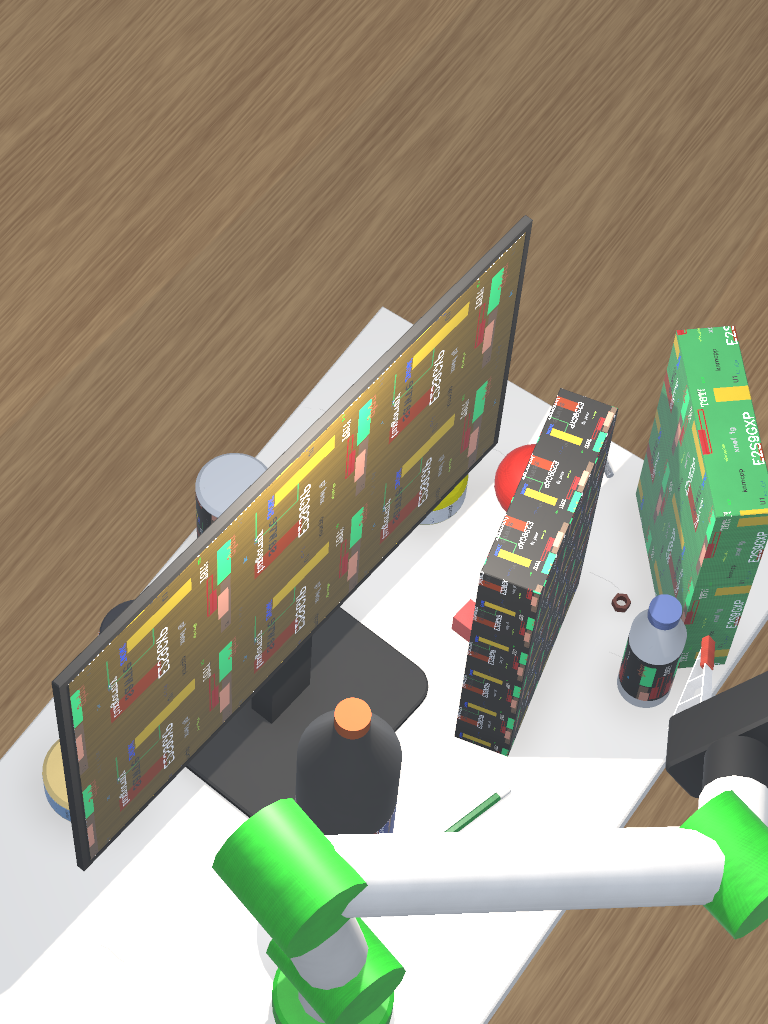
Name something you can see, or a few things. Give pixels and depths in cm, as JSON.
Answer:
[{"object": "monitor", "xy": [290, 580], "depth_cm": 223.5}]

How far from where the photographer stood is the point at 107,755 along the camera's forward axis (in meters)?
2.125

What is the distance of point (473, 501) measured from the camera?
2.618 m

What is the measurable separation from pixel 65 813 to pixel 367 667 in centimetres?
31.7

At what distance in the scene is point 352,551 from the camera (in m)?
2.326

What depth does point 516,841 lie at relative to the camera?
2059mm

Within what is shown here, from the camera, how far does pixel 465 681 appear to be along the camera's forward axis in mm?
2386

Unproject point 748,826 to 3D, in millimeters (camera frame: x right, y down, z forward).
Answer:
(293, 252, 2129)

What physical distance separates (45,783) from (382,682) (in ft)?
1.086

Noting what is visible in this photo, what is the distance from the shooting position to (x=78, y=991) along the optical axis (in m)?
2.346

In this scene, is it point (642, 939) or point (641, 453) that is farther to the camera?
point (641, 453)

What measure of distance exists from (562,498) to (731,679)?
1107 millimetres

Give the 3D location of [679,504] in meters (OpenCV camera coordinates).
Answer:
(0.271, -0.007, 2.429)

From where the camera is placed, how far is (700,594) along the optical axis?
240.6 cm

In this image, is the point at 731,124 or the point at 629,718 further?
the point at 731,124

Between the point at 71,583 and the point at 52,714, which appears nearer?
the point at 52,714

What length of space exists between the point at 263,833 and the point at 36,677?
4.326 feet

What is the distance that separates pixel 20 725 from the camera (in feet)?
10.573
